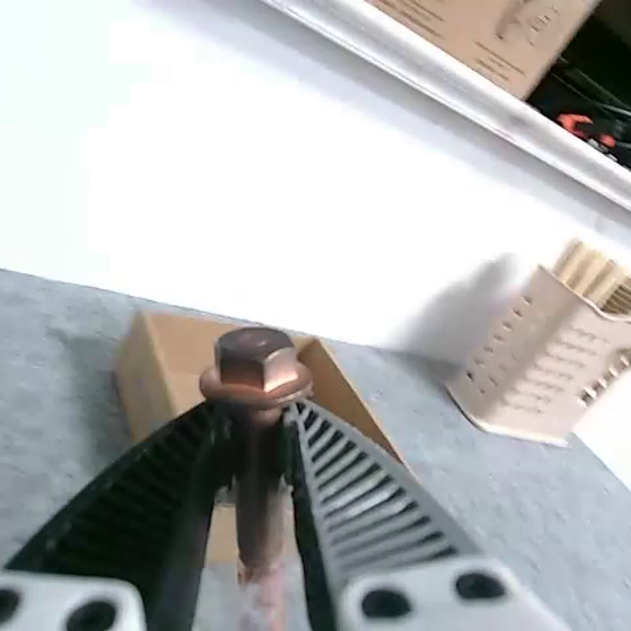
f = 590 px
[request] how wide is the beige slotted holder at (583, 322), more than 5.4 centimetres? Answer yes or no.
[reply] yes
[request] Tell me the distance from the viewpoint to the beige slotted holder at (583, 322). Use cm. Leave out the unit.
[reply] 52.3
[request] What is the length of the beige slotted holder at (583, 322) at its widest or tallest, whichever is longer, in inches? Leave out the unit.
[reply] 7.6
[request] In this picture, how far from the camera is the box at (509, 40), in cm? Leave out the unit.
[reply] 49.1
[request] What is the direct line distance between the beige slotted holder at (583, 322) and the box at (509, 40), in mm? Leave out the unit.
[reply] 248
